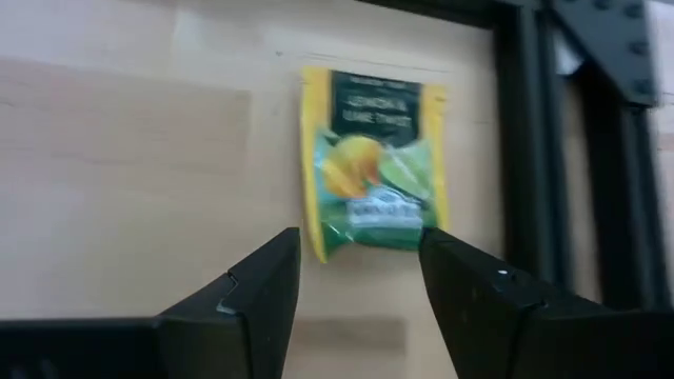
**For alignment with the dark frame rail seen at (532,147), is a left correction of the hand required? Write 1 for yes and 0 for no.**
0

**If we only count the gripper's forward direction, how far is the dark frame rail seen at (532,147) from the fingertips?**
2.0 in.

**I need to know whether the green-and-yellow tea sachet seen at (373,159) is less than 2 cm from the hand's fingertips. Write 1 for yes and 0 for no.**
0

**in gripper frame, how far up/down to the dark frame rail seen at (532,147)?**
Up: 0.8 in.

